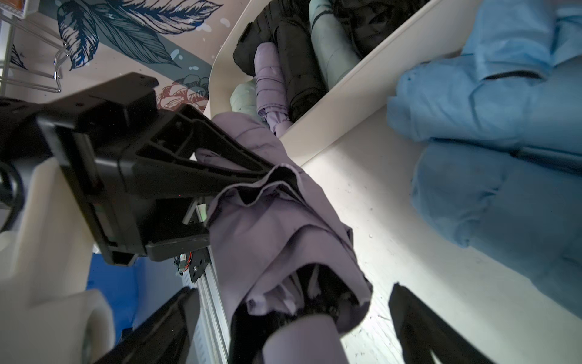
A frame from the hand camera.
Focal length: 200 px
Operator: With depth held fixed, what translation aligns the gripper with the lilac umbrella seen at 276,227?
Robot: It needs 0.7 centimeters left and 3.1 centimeters up.
Operator: What move in the plane normal to the approach direction makes the tool tip face the storage box seen at 346,104 head-on?
Robot: Just 4.9 centimeters right and 6.2 centimeters up.
Operator: Forward gap along the gripper's pointing direction between gripper tips and the storage box seen at 346,104?
Robot: About 13.7 centimeters along the axis.
Operator: how far do I still have to push forward to be even with the lilac umbrella seen at 276,227
Robot: 0.8 centimeters forward.
